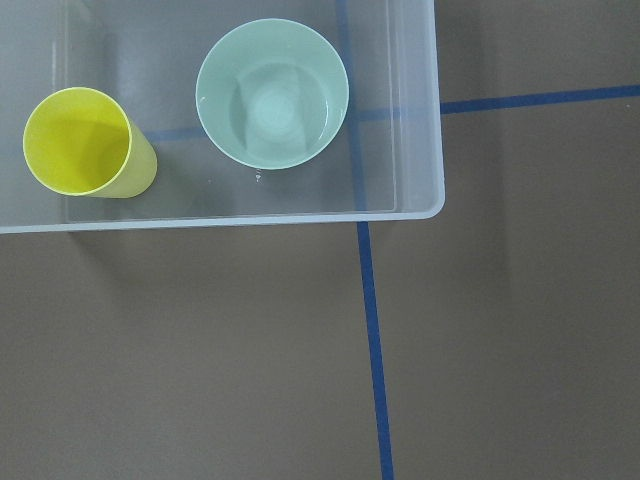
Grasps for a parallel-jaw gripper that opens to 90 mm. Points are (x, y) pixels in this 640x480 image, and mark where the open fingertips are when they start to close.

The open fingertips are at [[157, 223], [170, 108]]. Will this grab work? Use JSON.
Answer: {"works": false, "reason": "slips"}

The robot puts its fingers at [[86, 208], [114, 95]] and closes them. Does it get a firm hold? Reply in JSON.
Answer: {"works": true}

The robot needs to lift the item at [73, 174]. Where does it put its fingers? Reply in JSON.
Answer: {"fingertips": [[68, 203], [124, 99]]}

